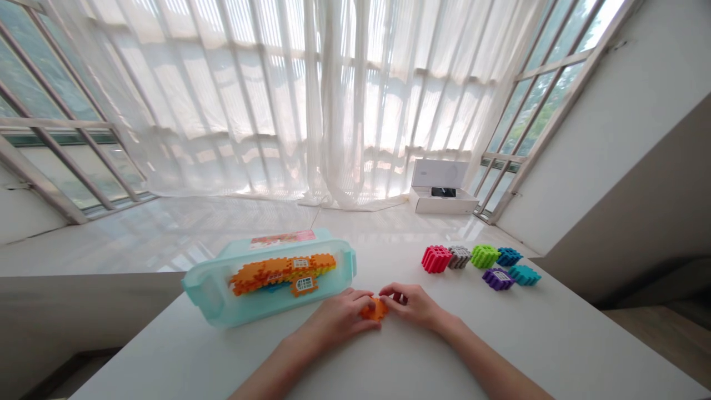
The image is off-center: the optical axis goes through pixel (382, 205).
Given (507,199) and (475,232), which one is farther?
(475,232)

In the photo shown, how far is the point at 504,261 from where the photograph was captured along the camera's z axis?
1.734 feet

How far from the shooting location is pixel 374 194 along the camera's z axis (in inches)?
45.66

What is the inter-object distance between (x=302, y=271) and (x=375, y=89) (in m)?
0.97

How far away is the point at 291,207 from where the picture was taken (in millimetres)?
1073

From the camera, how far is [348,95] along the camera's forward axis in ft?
2.59

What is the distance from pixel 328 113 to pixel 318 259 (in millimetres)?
781

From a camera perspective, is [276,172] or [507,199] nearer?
[507,199]

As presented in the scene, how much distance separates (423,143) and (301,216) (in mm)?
942

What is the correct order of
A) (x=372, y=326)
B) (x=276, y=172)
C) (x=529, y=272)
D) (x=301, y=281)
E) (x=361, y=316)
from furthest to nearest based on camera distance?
(x=276, y=172)
(x=529, y=272)
(x=301, y=281)
(x=361, y=316)
(x=372, y=326)

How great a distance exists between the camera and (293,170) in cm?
93.2

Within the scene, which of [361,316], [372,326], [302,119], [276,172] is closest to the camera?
[372,326]

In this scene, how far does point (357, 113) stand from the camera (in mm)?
774

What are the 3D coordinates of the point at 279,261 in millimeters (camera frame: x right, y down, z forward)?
(-234, 170, 397)

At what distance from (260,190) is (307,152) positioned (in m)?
0.43

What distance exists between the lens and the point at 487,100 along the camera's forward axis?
86.3 cm

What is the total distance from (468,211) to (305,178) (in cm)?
99.5

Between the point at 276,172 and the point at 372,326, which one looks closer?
the point at 372,326

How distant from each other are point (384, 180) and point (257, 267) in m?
0.86

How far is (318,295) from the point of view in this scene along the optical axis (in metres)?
0.38

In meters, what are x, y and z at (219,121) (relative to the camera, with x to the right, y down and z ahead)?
(-0.741, -0.506, 0.794)

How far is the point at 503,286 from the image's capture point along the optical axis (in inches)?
17.09

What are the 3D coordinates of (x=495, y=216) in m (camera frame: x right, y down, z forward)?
(0.592, 0.080, 0.913)
